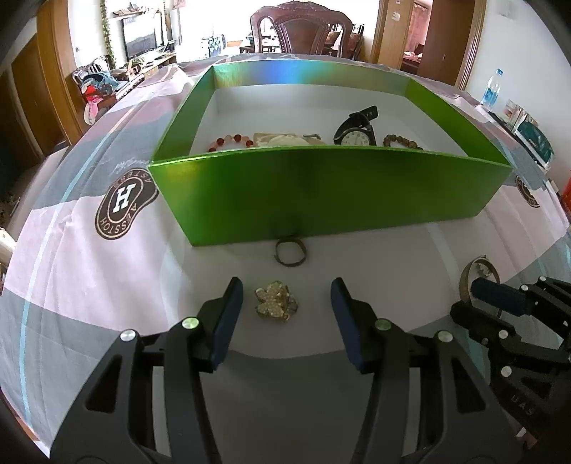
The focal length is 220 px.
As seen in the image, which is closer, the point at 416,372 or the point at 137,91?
the point at 416,372

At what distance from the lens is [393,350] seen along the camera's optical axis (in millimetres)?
61

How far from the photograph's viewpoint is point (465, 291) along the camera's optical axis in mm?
123

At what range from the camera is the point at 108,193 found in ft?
0.57

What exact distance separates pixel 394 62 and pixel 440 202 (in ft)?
7.94

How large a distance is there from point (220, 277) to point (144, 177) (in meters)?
0.14

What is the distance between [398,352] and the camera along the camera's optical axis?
0.198 ft

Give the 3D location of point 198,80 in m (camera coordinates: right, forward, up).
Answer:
(-0.082, 0.159, 0.135)

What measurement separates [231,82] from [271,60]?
0.06 metres

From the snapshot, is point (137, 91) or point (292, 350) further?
point (137, 91)

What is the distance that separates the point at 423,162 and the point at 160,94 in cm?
48.3

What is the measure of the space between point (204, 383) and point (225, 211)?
10.1cm

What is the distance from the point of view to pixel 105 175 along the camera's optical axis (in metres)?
0.19

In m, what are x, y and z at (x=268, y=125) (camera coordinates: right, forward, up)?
(-0.021, 0.238, 0.118)

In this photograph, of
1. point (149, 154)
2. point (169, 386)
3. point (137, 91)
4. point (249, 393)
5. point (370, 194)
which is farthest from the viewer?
point (137, 91)

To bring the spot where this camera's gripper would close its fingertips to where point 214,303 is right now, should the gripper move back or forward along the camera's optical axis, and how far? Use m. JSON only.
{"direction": "back", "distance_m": 0.037}

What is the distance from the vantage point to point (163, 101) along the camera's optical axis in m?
0.31

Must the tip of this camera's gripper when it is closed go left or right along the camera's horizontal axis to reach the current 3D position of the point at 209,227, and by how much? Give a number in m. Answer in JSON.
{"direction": "left", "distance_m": 0.047}

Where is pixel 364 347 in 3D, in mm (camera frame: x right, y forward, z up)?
(29, 69, -45)

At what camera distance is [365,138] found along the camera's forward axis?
188mm

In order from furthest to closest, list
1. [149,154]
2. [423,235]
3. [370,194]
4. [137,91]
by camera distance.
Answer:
1. [137,91]
2. [149,154]
3. [423,235]
4. [370,194]

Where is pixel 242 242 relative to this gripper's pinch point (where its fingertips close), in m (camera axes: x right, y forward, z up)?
(-0.030, 0.018, 0.024)

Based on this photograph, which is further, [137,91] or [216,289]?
[137,91]

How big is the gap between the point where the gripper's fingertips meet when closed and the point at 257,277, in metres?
0.02

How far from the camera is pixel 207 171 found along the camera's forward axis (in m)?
0.09

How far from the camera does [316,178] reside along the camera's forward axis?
10.7cm

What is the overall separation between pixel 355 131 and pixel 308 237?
4.43 inches
